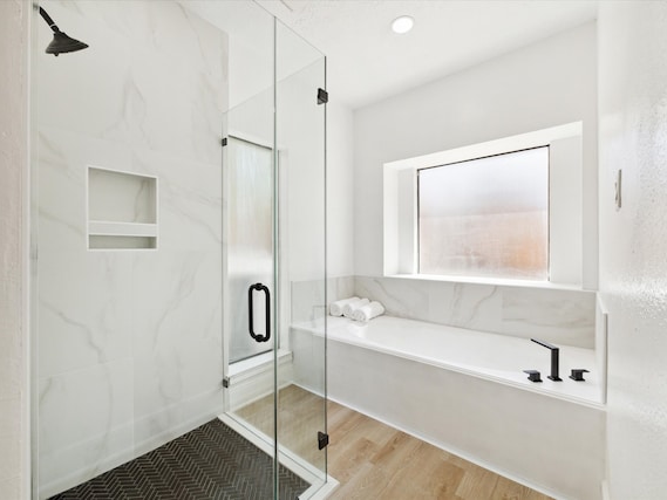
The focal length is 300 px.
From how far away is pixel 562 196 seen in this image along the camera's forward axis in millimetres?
2187

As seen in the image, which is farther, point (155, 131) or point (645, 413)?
point (155, 131)

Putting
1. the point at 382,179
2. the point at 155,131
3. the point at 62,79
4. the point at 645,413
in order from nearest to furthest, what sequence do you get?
the point at 645,413
the point at 62,79
the point at 155,131
the point at 382,179

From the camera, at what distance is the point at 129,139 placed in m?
1.47

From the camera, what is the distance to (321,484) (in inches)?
57.8

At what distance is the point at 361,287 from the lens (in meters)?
3.08

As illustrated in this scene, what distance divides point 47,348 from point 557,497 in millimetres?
2336

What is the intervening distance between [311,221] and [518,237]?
5.76 ft

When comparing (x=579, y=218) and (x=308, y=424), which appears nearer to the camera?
(x=308, y=424)

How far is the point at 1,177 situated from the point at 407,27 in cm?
225

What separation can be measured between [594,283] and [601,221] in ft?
1.82

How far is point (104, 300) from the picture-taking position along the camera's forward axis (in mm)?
1397

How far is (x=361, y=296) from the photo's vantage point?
3.08m

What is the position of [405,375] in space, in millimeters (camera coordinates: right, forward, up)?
(451, 1926, -795)

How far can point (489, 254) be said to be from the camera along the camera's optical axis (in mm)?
2557

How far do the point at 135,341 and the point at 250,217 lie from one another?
0.84 meters

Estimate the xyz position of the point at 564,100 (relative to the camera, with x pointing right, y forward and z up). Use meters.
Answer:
(1.50, 1.99, 0.98)

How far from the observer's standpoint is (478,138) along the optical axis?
7.59 feet

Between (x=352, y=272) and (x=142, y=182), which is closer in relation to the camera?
(x=142, y=182)

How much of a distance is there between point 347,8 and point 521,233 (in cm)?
201

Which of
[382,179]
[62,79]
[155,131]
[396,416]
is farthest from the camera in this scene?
[382,179]

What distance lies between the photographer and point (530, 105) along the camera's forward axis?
2.11 meters

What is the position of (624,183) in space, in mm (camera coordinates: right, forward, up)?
(799, 842, 184)
